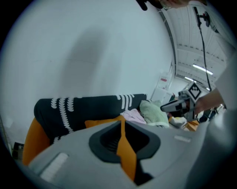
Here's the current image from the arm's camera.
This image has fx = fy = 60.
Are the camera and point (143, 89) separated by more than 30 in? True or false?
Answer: True.
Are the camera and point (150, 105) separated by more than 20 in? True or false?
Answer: True.
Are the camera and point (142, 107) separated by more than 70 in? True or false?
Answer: False.
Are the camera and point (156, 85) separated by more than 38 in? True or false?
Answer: True.
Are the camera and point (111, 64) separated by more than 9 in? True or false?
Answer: True.
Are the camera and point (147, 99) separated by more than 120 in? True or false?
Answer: False.
